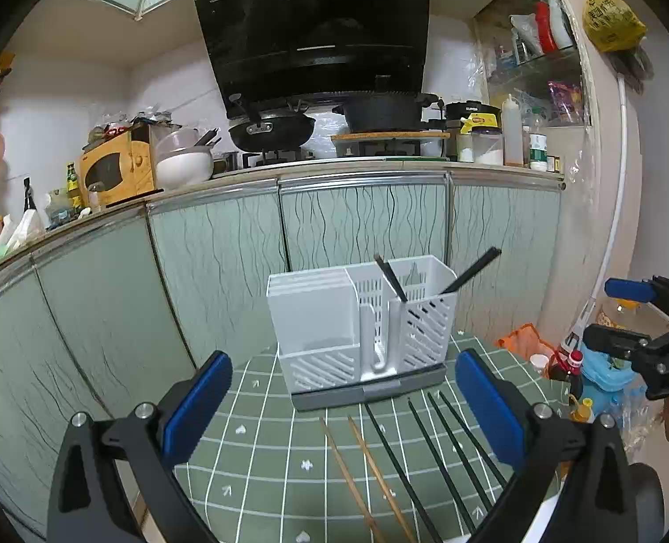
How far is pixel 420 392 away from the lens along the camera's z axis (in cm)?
37.3

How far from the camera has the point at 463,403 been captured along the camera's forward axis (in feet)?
1.11

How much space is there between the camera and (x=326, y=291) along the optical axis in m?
0.32

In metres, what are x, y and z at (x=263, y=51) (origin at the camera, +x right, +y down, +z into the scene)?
(-0.295, -0.901, 0.812)

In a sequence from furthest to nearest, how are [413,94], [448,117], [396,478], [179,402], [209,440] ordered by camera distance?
[448,117], [413,94], [209,440], [396,478], [179,402]

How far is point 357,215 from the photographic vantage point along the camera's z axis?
2.322 feet

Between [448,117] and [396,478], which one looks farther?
[448,117]

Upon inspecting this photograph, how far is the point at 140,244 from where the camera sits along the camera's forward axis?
0.69 meters

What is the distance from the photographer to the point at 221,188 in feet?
2.24

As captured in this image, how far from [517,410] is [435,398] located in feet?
1.14

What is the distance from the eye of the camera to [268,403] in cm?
37.6

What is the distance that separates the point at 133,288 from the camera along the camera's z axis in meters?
0.65

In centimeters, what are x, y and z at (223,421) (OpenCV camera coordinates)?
(-16.8, 22.2, 33.7)

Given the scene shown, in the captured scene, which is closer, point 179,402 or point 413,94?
point 179,402

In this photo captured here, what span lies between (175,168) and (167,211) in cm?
13.7

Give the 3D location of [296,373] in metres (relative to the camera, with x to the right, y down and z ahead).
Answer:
(-0.050, 0.134, 0.337)

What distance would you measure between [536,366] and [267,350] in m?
0.77

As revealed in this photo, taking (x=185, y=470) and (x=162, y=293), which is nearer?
(x=185, y=470)

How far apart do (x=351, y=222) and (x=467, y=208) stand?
1.068 ft

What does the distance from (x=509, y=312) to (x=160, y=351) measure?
1.19m

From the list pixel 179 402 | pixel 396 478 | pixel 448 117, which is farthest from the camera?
pixel 448 117

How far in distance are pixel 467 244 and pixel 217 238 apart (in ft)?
2.36

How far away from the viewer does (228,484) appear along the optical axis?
0.24m
